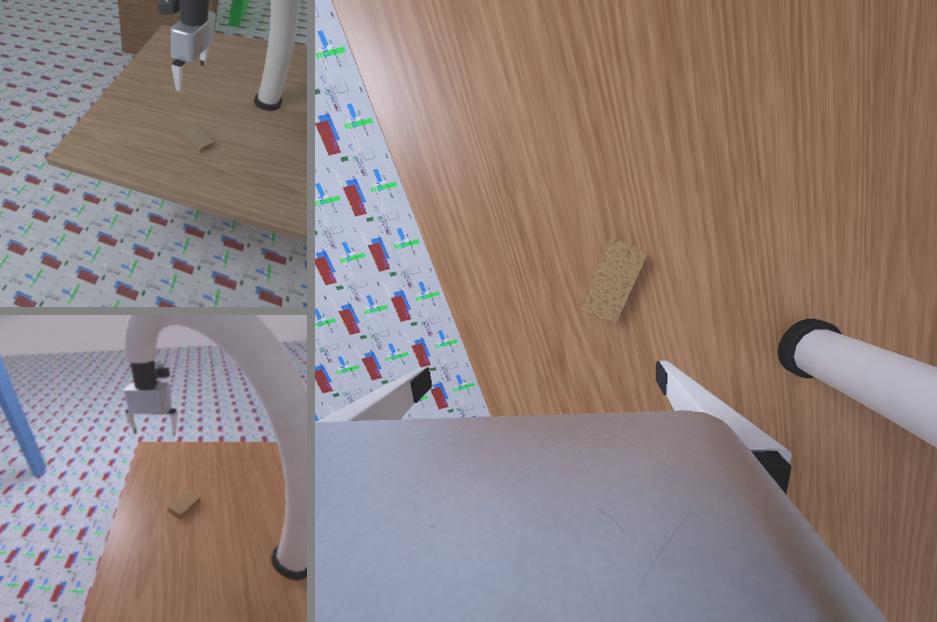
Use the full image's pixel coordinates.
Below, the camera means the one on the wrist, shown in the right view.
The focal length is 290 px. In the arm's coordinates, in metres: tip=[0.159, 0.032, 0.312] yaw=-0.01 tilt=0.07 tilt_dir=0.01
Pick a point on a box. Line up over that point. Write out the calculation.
Box: pixel (613, 280)
Going straight down, the gripper lands at: (552, 286)
Gap right in the image ~ 0.079 m
Gap up in the image ~ 0.009 m
Image right, in the arm's axes = (cos(yaw), sin(yaw)) = (cos(-0.01), sin(-0.01)) = (1.000, -0.010)
Image up, in the arm's axes = (-sin(yaw), cos(yaw)) = (0.010, 1.000)
Move = gap right * image right + gap up * image up = 0.079 * (1.000, -0.010) + 0.009 * (0.010, 1.000) = (0.079, 0.008) m
Target = tip + move = (0.159, 0.032) + (0.079, 0.008) = (0.238, 0.040) m
Length of the move = sqrt(0.079**2 + 0.008**2) = 0.079 m
Already lined up (within 0.02 m)? 0.079 >= 0.02, so no
